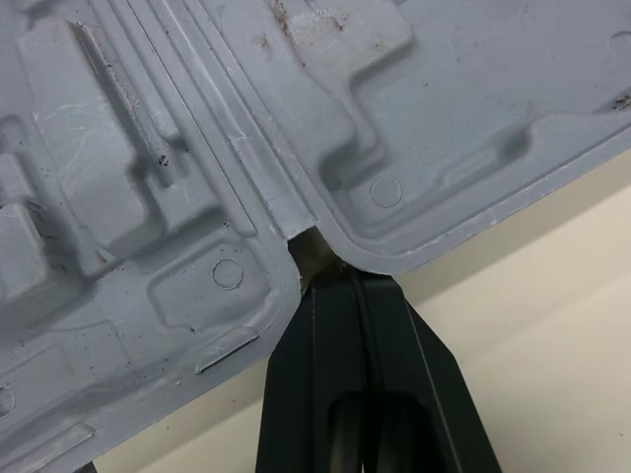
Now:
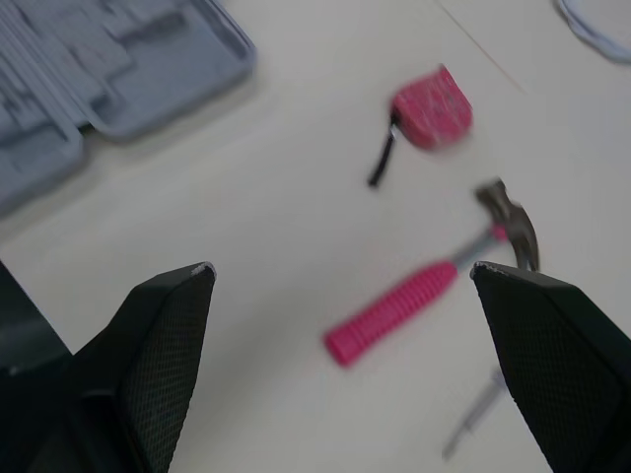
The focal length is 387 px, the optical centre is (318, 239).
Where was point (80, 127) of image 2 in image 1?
[292, 238]
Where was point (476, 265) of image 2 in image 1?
on the gripper
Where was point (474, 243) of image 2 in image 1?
out of view
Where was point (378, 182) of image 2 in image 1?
out of view
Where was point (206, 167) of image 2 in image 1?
[577, 343]
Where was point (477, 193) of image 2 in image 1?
out of view
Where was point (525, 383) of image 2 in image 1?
on the gripper
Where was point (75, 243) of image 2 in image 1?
out of view
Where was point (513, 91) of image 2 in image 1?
out of view
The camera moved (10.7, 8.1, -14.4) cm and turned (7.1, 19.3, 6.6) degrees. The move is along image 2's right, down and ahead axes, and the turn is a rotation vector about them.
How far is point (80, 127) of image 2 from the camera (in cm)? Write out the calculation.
Same point in image 1: (292, 238)
Lens distortion: small
Corrected for the turn = (292, 238) rotated by (-7.1, -19.3, -6.6) degrees = (155, 300)
Parallax in y = 300 - 127 = 173 px
Pixels from centre = 300 - 239 = 61 px
Depth = (focal length * move down - pixels from centre * move ahead) / parallax = (387 * 8.1 - 61 * (-14.4)) / 173 = (3134.7 - (-878.4)) / 173 = 4013.1 / 173 = 23.2 cm
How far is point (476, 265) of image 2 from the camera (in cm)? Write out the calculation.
Same point in image 1: it moves with the camera, so can't triangulate
Depth by eye ≈ 10.3 cm
